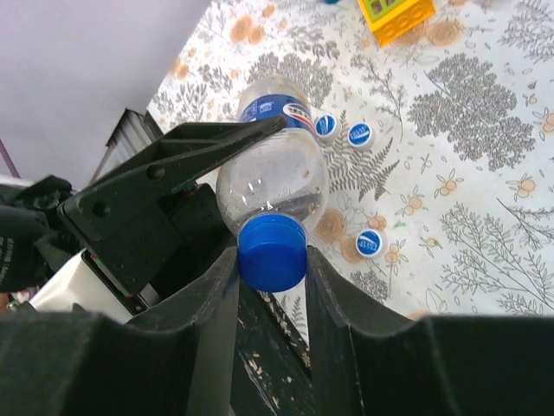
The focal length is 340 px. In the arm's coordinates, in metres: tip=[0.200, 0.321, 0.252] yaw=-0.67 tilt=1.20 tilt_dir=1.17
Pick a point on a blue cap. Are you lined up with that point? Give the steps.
Blue cap: at (270, 247)
Spot straight below the gripper: (274, 255)
Gap right in the image ≈ 0.007 m
Gap up in the image ≈ 0.001 m
Image right, in the arm's axes = (cos(yaw), sin(yaw)) = (cos(-0.67), sin(-0.67)) = (0.784, -0.621)
Image up, in the arm's axes = (-sin(yaw), cos(yaw)) = (0.621, 0.784)
Move = gap right * image right + gap up * image up = 0.007 * (0.784, -0.621) + 0.001 * (0.621, 0.784) = (0.006, -0.004) m
Target = tip + move = (0.200, 0.321) + (0.006, -0.004) = (0.206, 0.317) m
Length of the move = sqrt(0.006^2 + (-0.004)^2) = 0.007 m
Lined up (within 0.02 m)? 0.007 < 0.02, so yes
